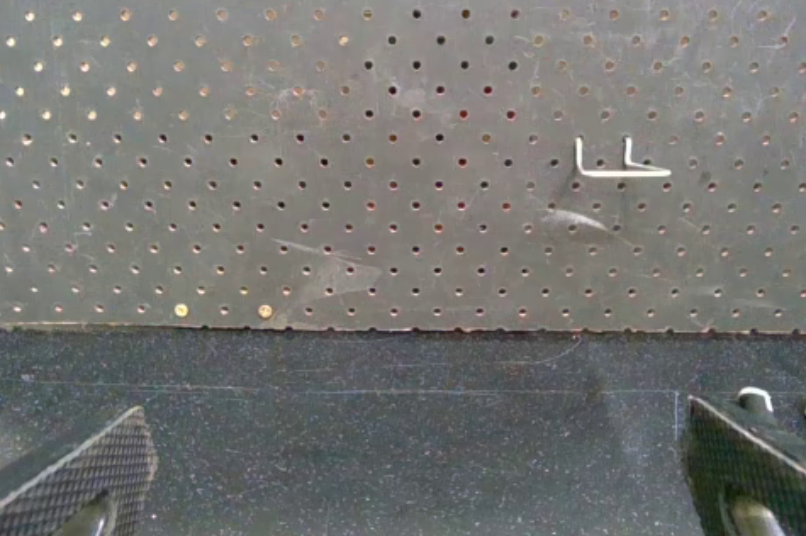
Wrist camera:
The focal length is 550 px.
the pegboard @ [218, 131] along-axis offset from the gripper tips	222 millimetres
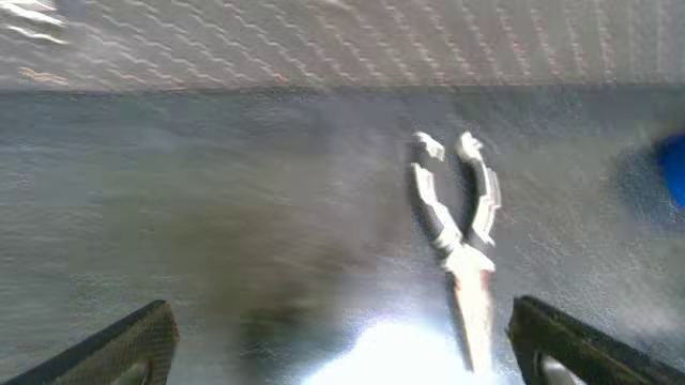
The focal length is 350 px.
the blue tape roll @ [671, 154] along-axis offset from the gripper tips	239 millimetres
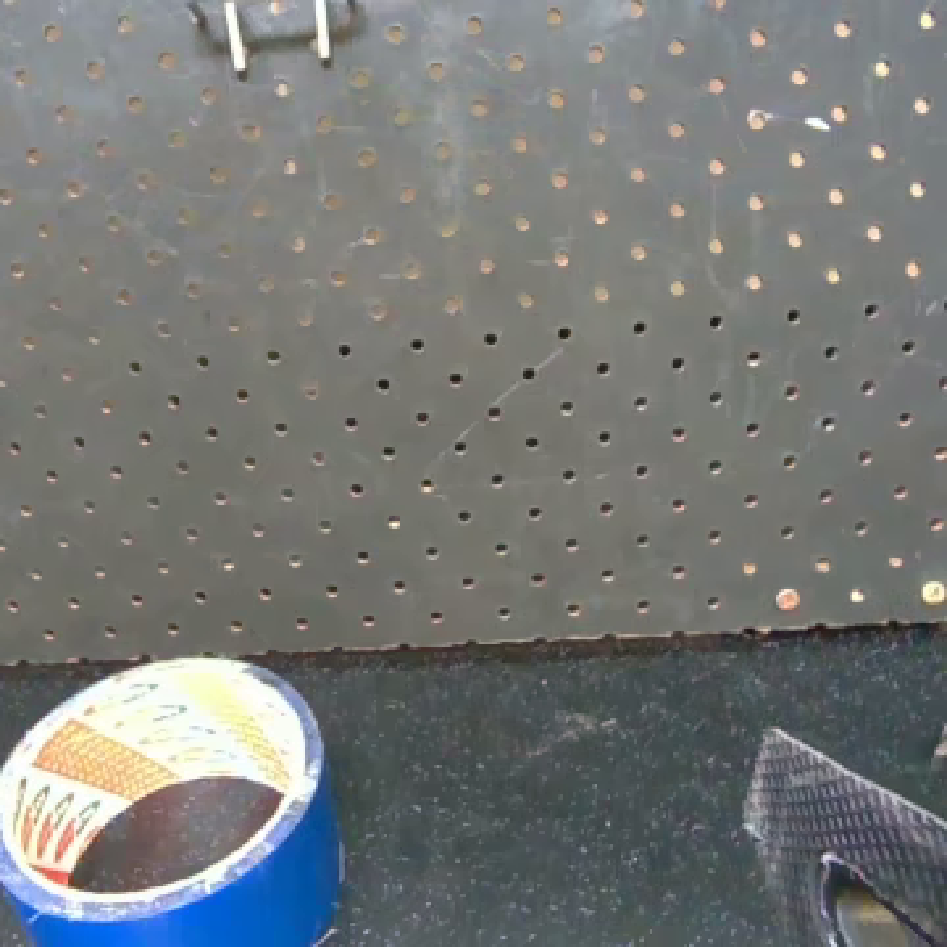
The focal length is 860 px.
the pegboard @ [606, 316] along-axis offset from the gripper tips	217 millimetres
